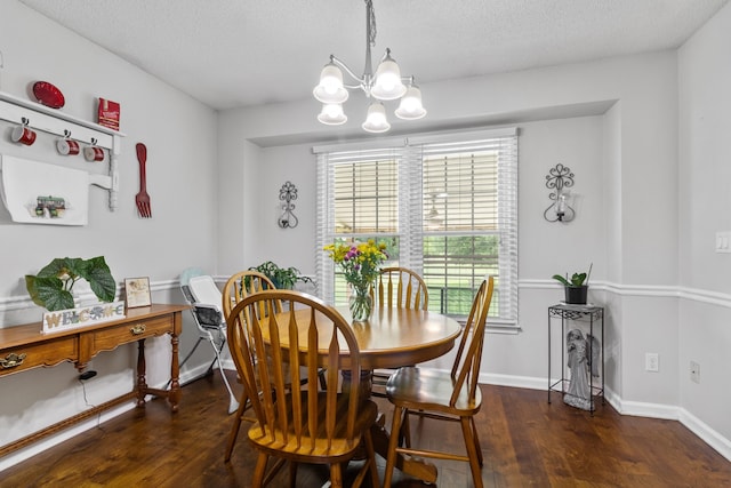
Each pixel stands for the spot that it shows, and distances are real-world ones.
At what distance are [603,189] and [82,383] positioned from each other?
3984 millimetres

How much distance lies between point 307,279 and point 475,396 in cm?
222

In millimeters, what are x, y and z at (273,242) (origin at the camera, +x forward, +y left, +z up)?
(3816, 942, 12)

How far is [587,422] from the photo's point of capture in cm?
245

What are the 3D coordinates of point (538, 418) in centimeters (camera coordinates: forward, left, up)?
(249, -116, -117)

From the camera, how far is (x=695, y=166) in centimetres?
238

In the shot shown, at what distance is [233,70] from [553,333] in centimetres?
330

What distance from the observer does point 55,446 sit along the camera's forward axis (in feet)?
7.15

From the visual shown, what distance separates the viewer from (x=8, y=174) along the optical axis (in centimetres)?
202

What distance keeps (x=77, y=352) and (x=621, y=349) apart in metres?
3.44

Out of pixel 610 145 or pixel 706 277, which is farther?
pixel 610 145

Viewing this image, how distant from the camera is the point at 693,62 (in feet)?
7.87

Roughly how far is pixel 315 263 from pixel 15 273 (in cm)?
216

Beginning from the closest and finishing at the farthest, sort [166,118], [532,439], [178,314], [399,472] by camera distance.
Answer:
[399,472]
[532,439]
[178,314]
[166,118]

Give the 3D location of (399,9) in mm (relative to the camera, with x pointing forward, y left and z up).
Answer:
(2170, -196, 1365)

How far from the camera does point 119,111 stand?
8.70 ft

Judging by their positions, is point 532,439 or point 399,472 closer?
point 399,472

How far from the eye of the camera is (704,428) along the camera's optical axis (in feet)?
7.32

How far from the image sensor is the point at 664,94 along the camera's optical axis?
8.50 ft

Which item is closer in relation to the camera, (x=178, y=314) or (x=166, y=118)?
(x=178, y=314)

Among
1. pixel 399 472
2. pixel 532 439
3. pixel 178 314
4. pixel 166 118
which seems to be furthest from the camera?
pixel 166 118

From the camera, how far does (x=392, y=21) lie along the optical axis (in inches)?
89.7

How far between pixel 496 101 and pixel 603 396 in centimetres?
239
